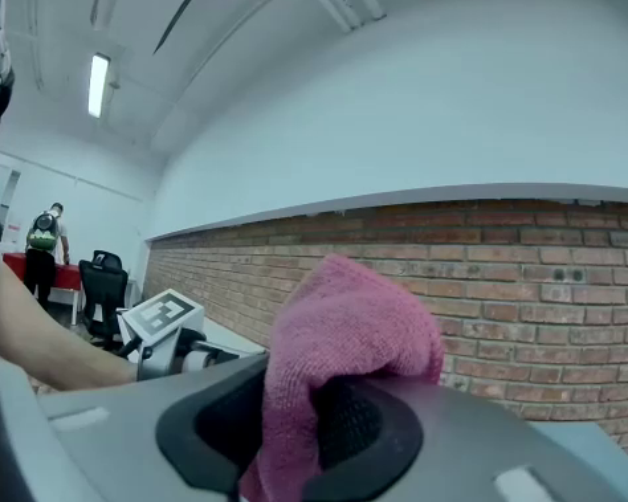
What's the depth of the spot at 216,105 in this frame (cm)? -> 213.3 cm.
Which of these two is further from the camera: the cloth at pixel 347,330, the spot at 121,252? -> The spot at 121,252.
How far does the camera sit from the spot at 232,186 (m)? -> 1.225 m.
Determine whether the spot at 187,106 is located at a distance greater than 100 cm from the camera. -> Yes.
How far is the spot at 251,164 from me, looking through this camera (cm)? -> 115.0 cm.
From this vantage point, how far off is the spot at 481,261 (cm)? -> 53.0 cm.
